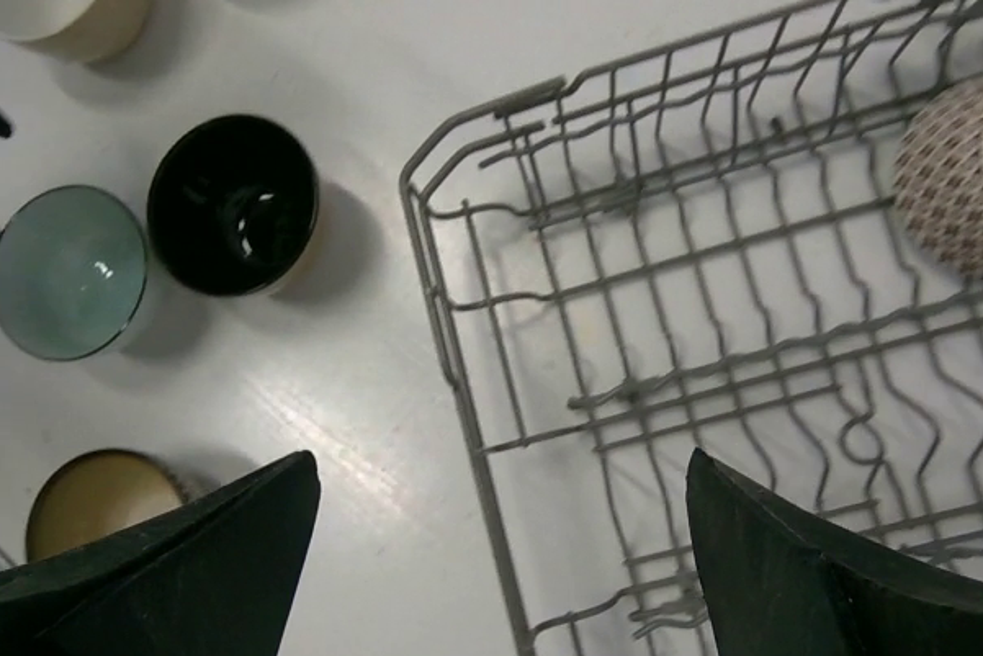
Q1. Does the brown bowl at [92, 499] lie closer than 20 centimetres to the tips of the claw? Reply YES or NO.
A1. NO.

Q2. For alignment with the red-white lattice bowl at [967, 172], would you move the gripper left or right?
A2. right

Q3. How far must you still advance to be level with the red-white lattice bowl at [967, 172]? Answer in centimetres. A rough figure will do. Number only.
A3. 22

